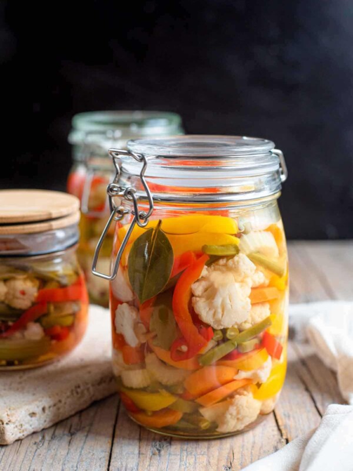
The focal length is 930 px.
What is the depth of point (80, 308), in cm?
61.6
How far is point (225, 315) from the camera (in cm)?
51.2
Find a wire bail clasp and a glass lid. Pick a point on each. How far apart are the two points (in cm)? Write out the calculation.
Wire bail clasp: pixel (120, 209), depth ~ 54.6 cm
Glass lid: pixel (203, 168), depth ~ 51.6 cm
Gap in the image plane ~ 5.3 cm
Depth gap = 54.6 - 51.6 = 3.0 cm
Distance = sqrt(gap in the image plane**2 + depth gap**2) = sqrt(5.3**2 + 3.0**2) = 6.1 cm
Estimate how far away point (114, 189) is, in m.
0.546
